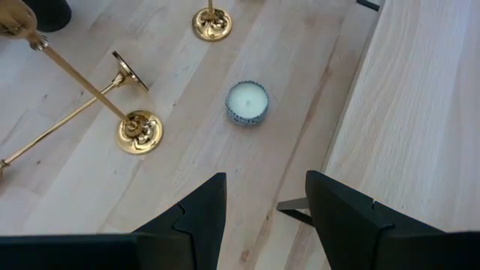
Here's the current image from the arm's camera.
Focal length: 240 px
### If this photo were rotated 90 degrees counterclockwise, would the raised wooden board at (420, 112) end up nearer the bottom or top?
Top.

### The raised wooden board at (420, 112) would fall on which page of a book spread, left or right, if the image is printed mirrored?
Left.

